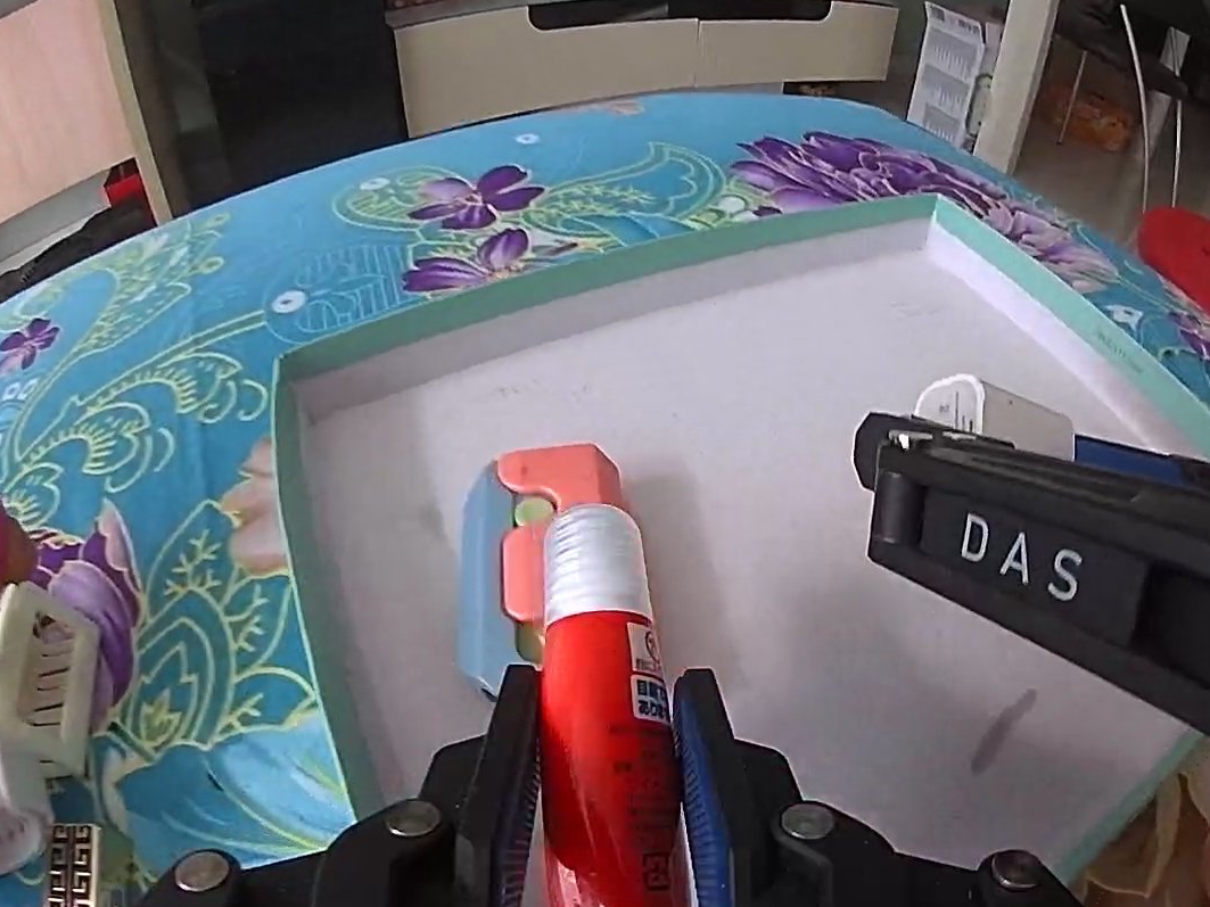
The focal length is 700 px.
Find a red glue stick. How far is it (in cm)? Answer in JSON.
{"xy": [610, 782], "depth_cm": 9.5}
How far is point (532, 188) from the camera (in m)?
0.32
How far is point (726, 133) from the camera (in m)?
0.37
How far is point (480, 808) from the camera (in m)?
0.08
